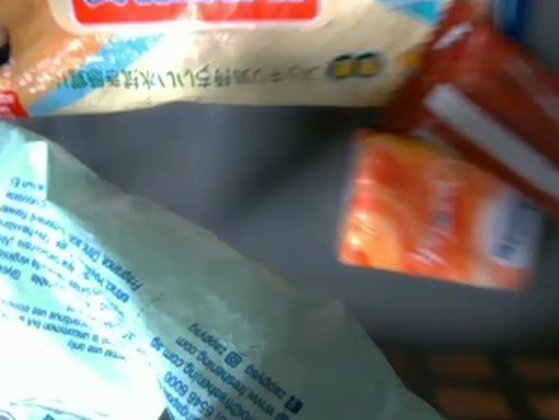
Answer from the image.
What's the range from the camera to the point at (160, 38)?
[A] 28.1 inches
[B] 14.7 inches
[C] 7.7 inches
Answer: [C]
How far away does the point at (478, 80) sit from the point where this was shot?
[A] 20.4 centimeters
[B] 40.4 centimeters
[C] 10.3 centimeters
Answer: [A]
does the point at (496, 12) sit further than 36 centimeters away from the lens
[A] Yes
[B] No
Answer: [B]
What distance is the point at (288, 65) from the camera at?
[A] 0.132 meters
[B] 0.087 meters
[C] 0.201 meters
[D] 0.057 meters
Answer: [C]
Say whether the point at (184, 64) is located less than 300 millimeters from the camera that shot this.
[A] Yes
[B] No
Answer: [A]
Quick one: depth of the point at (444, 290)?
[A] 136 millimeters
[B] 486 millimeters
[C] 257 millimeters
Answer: [C]
